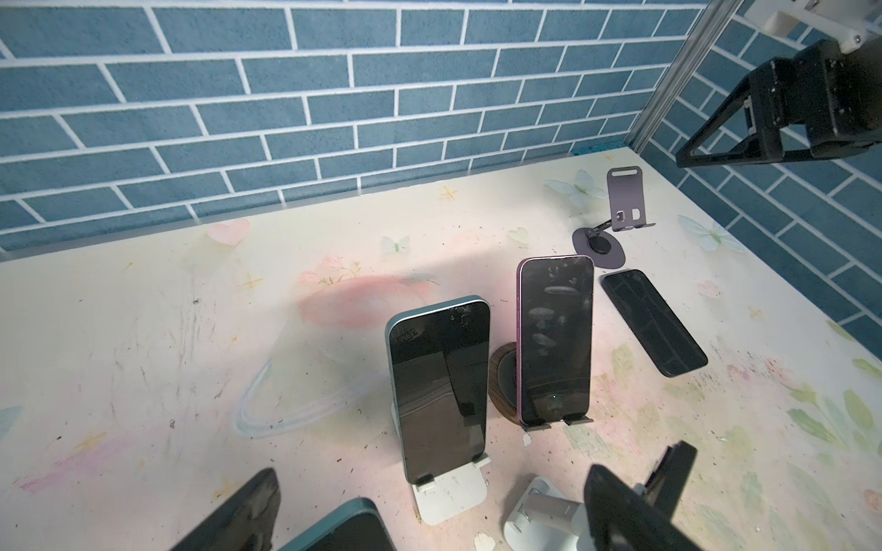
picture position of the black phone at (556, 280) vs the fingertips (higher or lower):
higher
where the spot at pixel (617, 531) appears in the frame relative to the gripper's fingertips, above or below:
below
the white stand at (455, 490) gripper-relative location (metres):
right 0.022, then down 0.187, then forward 0.113
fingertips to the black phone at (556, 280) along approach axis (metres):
0.181
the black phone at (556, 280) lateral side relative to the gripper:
right
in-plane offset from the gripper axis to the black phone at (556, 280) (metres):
right 0.108, then down 0.022
